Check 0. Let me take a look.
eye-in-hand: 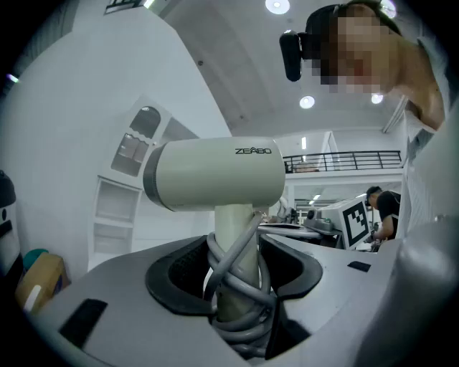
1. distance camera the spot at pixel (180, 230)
Approx. 43 inches.
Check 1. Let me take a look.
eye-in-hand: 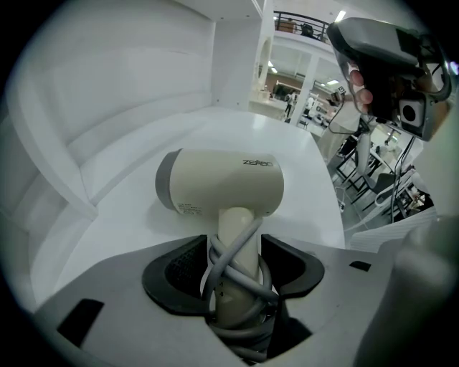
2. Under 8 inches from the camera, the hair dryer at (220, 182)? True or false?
True.
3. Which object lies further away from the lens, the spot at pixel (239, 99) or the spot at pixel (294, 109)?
The spot at pixel (294, 109).
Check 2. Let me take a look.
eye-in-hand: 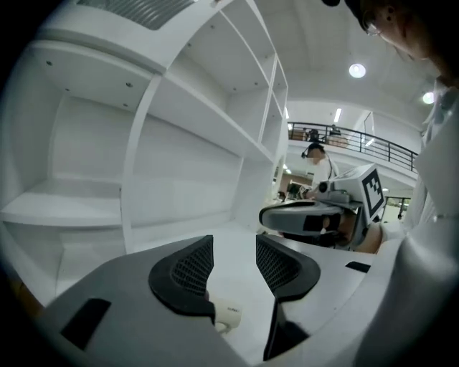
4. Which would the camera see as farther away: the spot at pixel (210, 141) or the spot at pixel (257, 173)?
The spot at pixel (257, 173).
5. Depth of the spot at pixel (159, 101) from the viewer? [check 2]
Approx. 8 inches.
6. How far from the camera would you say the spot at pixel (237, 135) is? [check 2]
Approx. 14 inches.
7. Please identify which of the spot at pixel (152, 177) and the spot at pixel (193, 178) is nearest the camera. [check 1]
The spot at pixel (193, 178).
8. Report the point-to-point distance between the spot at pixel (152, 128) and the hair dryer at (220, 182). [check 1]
Approx. 14 inches.
